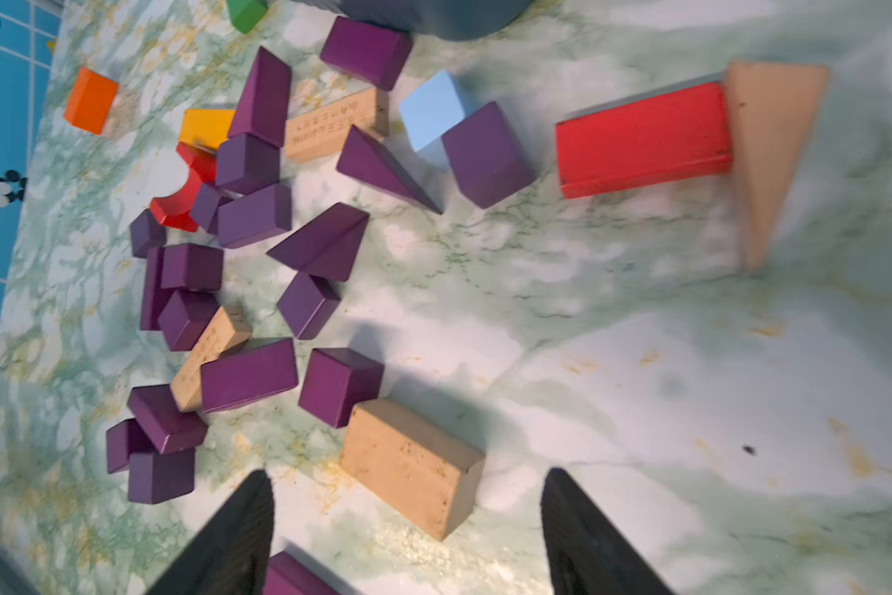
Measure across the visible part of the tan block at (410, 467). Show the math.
True size ≈ 6.3 cm
Edge pixels: (347, 430), (474, 504)
Size in pixels = √((474 - 347)² + (504 - 430)²) = 147 px
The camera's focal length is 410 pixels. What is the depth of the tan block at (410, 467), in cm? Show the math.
Distance = focal length × true size / size in pixels = 410 × 6.3 / 147 = 17.6 cm
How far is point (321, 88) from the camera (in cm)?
28.5
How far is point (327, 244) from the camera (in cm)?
22.8
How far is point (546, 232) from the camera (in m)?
0.193
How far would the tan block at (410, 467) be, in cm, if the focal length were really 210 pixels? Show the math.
Distance = focal length × true size / size in pixels = 210 × 6.3 / 147 = 9.0 cm
